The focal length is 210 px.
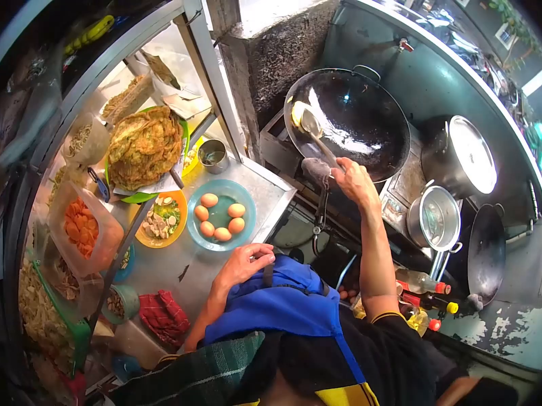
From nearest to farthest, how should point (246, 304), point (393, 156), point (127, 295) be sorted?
point (246, 304)
point (127, 295)
point (393, 156)

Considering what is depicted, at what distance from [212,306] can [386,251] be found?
37.4cm

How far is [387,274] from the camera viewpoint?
1.113ft

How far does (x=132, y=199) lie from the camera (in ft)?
1.13

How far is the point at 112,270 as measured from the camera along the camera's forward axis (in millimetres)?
346

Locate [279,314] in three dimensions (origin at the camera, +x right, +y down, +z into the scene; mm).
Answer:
(15, 178, 299)

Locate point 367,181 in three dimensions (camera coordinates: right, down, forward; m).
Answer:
(0.193, -0.043, 0.385)

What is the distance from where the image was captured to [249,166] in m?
0.68

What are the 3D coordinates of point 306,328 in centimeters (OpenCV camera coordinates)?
(5.0, 17.3, 24.6)

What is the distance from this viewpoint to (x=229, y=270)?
16.92 inches

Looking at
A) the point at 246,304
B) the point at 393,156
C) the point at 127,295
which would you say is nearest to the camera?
the point at 246,304

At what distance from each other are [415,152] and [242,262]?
2.709 feet

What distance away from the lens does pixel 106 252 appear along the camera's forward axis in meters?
0.32

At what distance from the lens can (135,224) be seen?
1.208 ft

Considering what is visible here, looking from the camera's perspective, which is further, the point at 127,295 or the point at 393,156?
the point at 393,156

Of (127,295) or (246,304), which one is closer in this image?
(246,304)

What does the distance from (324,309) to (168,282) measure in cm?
55.1

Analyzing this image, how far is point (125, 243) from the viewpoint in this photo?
0.36 m

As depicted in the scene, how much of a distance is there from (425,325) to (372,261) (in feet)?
1.26

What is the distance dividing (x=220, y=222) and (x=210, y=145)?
246mm

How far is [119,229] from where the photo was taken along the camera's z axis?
1.108ft

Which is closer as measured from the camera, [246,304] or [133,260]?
[246,304]

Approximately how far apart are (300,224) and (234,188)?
0.84 m
